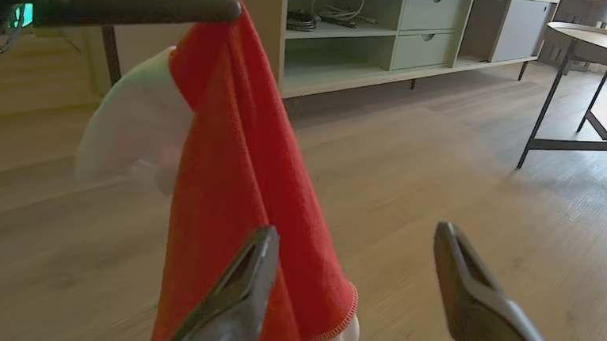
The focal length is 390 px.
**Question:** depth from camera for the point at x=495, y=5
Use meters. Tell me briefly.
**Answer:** From the viewpoint of this photo, the point at x=495, y=5 is 1.817 meters away.

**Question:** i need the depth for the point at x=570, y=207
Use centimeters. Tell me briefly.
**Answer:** The camera sees the point at x=570, y=207 at a depth of 114.1 centimeters.

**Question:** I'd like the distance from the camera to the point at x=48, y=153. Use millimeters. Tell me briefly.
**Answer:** From the lens, the point at x=48, y=153 is about 1184 millimeters away.

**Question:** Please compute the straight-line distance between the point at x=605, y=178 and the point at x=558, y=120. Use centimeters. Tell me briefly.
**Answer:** A string stretched from the point at x=605, y=178 to the point at x=558, y=120 would measure 57.5 centimeters.

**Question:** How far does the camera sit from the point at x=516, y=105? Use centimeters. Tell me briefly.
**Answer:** Relative to the camera, the point at x=516, y=105 sits at a depth of 196.1 centimeters.

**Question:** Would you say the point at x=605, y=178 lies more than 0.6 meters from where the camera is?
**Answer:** yes

